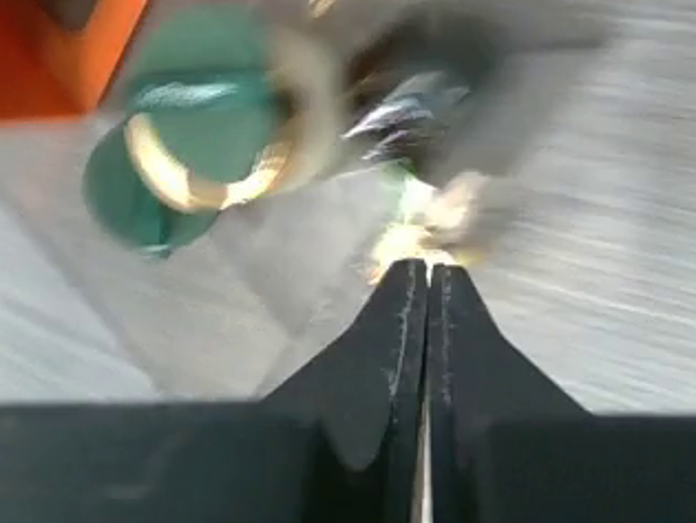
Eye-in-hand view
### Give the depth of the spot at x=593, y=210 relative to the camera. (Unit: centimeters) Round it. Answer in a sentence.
It's roughly 25 centimetres from the lens.

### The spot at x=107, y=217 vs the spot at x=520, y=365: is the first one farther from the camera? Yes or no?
Yes.

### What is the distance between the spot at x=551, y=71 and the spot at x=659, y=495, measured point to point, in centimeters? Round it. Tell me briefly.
Roughly 23 centimetres in a straight line.

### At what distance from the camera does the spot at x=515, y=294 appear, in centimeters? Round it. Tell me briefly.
Depth: 27 centimetres.

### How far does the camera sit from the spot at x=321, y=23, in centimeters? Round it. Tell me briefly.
Estimated at 29 centimetres.

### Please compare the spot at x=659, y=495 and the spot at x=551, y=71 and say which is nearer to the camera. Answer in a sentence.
It looks like the spot at x=659, y=495 is nearer.

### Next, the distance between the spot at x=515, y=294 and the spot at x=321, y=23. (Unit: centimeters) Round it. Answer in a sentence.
I get 11 centimetres.

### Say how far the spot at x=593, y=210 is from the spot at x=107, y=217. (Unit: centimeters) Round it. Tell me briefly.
About 17 centimetres, straight-line.

